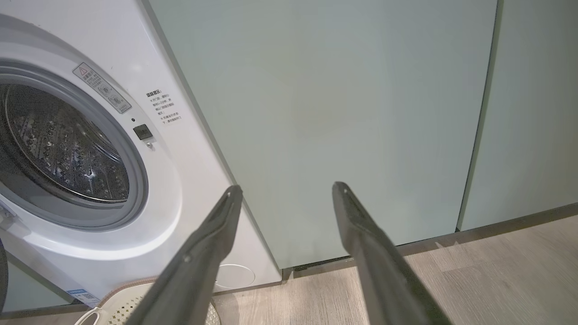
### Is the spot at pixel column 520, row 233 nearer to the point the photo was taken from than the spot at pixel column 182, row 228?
no

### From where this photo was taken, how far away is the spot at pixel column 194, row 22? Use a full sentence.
Seen from the camera, the spot at pixel column 194, row 22 lies at a depth of 258 millimetres.

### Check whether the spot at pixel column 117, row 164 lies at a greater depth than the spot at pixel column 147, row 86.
yes

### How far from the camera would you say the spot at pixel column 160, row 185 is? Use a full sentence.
The distance from the camera to the spot at pixel column 160, row 185 is 408 millimetres.

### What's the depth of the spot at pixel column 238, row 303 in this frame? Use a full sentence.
The spot at pixel column 238, row 303 sits 575 millimetres from the camera.

